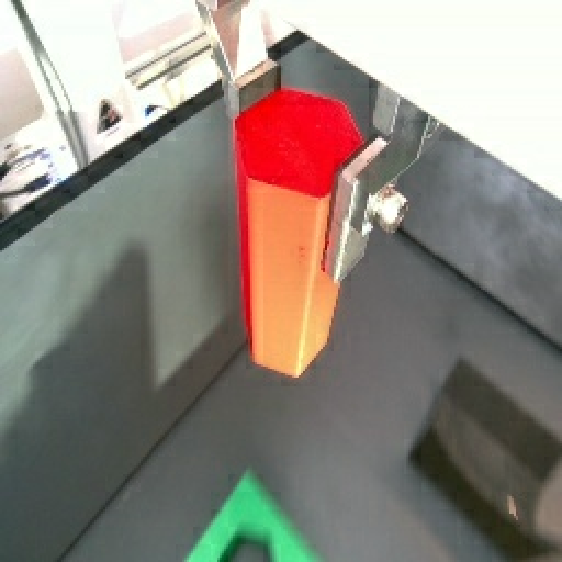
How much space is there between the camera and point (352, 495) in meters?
0.362

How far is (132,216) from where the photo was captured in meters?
0.361

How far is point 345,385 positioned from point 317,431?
5.8 cm

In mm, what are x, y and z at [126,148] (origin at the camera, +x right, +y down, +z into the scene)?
(-174, -119, 402)

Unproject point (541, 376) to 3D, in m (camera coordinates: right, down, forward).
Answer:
(0.334, 0.088, 0.427)

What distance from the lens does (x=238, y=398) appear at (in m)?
0.412

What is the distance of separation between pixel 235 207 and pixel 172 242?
8.7cm

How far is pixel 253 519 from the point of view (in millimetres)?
306

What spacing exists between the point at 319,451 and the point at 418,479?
10.8 cm

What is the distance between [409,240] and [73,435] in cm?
48.2

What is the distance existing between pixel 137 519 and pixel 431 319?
400 millimetres

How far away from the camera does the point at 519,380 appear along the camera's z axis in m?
0.424

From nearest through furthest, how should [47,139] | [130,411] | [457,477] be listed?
[457,477], [130,411], [47,139]

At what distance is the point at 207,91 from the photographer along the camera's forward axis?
41.1cm

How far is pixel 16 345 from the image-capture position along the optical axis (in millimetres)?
309

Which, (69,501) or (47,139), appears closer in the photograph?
(69,501)

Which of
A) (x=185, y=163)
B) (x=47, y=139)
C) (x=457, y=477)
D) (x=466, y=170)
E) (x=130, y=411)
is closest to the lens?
(x=457, y=477)

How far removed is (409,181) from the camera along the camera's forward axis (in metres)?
0.526

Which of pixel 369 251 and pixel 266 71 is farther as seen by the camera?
pixel 369 251

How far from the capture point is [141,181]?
36.5 centimetres

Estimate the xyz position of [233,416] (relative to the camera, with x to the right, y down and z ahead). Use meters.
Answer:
(-0.047, 0.116, 0.402)

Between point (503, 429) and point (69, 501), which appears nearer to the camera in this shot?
point (69, 501)

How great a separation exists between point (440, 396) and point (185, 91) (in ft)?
2.328
